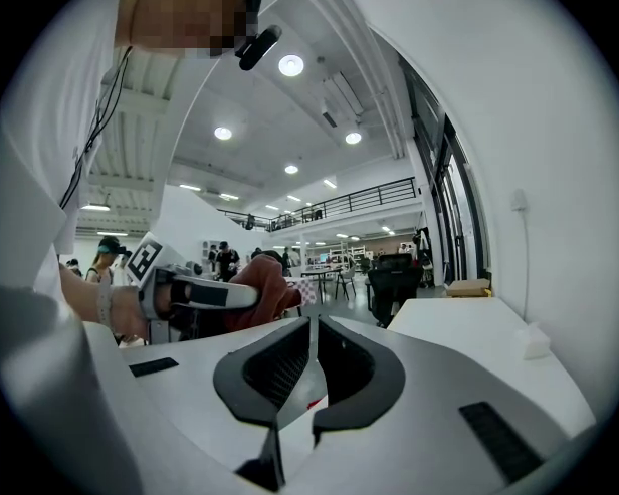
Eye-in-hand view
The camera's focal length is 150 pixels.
Operator: Give me the depth of point (378, 311).
Robot: About 152 centimeters.
Operator: what is distance between point (378, 311) and the cloth near (261, 289)
Robot: About 170 centimeters.
Operator: How far is the cloth near (261, 289) from where the picture was taken?
Robot: About 18 centimeters.
Operator: Does point (316, 114) lie farther from the camera than point (198, 249)? (Y/N)
Robot: N.
Operator: Quick one: depth of point (369, 299)?
Robot: About 185 centimeters.
Operator: the camera and point (306, 210) more than 300 centimeters apart? (Y/N)
Robot: Y.
Operator: Tell me how far into the scene point (257, 293) sits, measured from the camera.
Robot: About 18 centimeters.
Operator: What's the 3D distance point (306, 210) to point (226, 142)?
Robot: About 433 centimeters.
